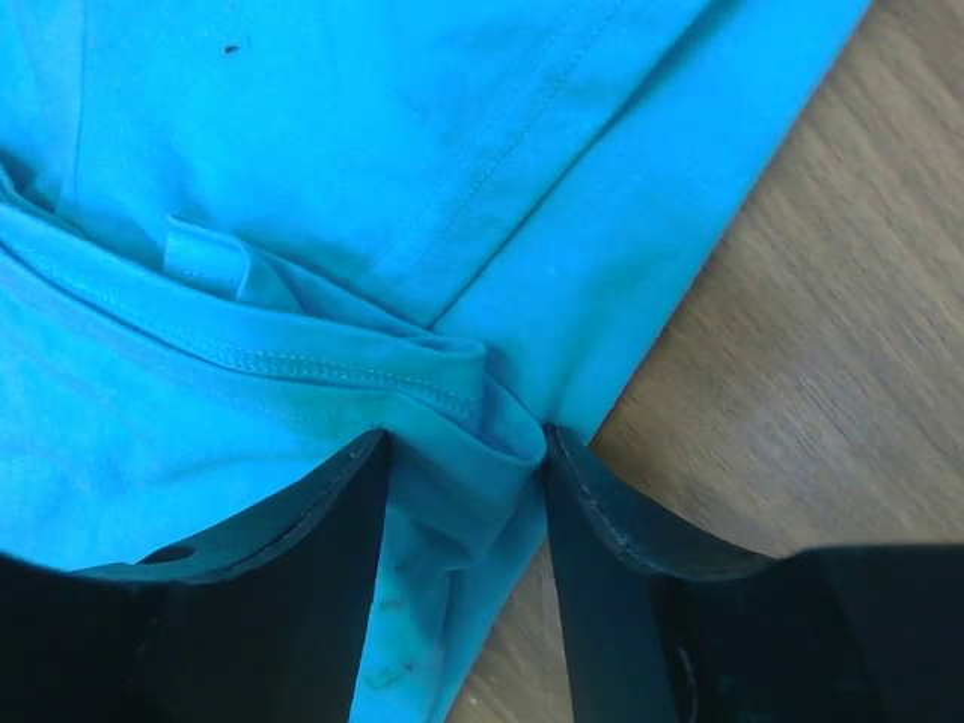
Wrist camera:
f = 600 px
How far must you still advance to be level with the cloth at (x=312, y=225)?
~0.036 m
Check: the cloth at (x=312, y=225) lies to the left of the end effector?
yep
